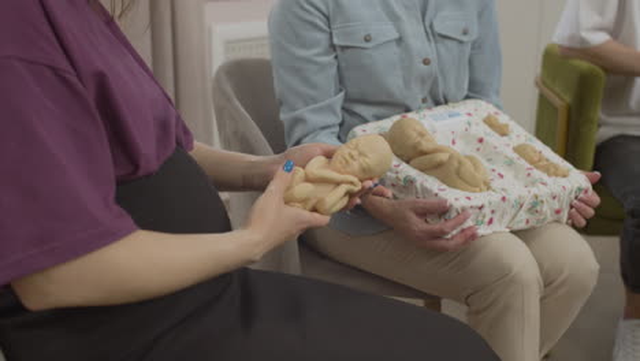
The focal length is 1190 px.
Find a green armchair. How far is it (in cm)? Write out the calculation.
Pixel: (575, 123)
Endpoints: (551, 44), (606, 234)
Apparent size = sqrt((606 - 551)^2 + (234 - 44)^2) = 198 px
Actual size: about 45.4 cm
Distance = focal length * actual size / apparent size = 1190 * 45.4 / 198 = 272.9 cm
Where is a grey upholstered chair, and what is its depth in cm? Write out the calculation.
Pixel: (268, 138)
Endpoints: (219, 70), (430, 308)
Apparent size = sqrt((430 - 219)^2 + (308 - 70)^2) = 318 px
Actual size: about 62.3 cm
Distance = focal length * actual size / apparent size = 1190 * 62.3 / 318 = 233.1 cm
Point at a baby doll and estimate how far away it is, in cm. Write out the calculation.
Pixel: (338, 175)
Endpoints: (289, 204), (389, 146)
Apparent size = sqrt((389 - 289)^2 + (204 - 146)^2) = 116 px
Actual size: about 18.3 cm
Distance = focal length * actual size / apparent size = 1190 * 18.3 / 116 = 187.7 cm
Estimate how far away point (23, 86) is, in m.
1.525
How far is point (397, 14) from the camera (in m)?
2.363
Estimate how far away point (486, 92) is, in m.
2.534
